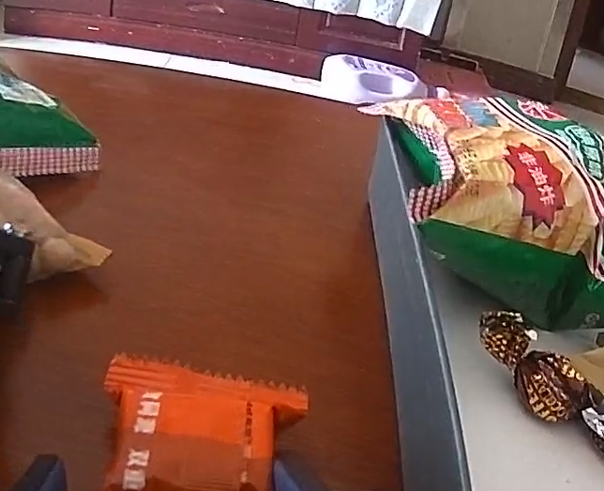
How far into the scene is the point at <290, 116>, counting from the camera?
around 0.400 m
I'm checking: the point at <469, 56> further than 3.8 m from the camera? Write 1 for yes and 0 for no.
0
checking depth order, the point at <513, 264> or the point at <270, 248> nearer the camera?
the point at <513, 264>
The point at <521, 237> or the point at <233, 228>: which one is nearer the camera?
the point at <521, 237>
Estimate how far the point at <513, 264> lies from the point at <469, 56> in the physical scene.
around 2.144 m
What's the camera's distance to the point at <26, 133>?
around 0.272 m
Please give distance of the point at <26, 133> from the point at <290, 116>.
around 0.169 m
